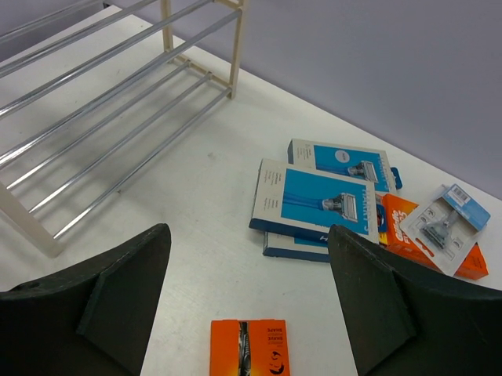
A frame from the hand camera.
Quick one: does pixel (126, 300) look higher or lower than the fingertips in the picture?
lower

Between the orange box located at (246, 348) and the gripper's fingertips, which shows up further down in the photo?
the orange box located at (246, 348)

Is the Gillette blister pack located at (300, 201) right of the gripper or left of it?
right

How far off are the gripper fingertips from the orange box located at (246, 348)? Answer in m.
0.299 m

